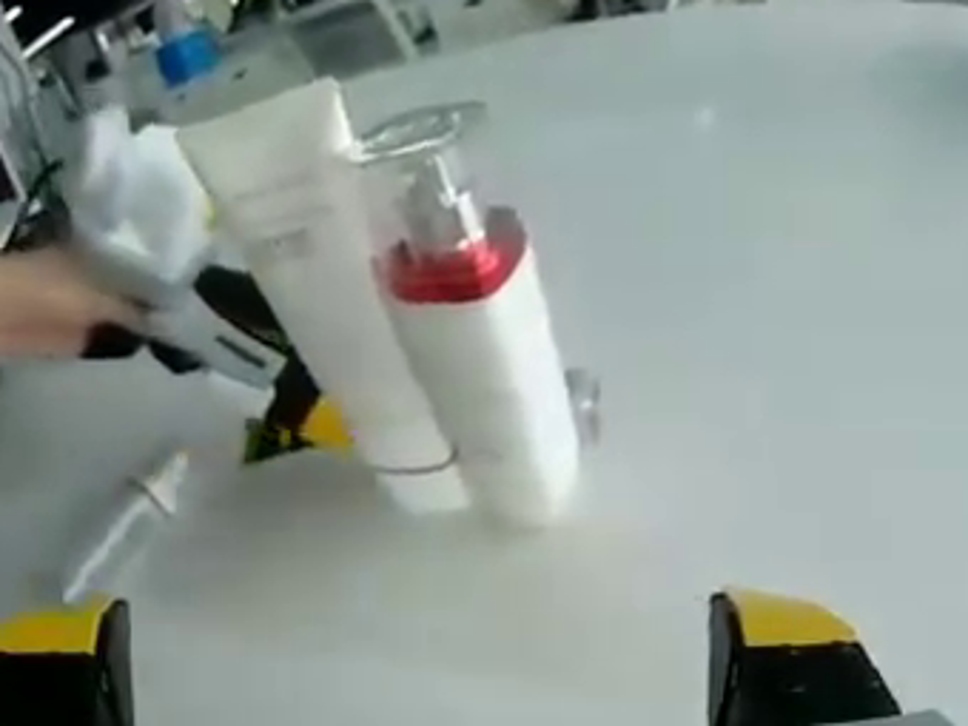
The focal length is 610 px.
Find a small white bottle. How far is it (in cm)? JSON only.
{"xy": [456, 260], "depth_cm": 17.3}
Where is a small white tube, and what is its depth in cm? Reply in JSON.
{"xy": [271, 166], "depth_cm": 17.7}
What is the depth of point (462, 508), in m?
0.265
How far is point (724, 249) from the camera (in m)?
0.346
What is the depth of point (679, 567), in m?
0.206
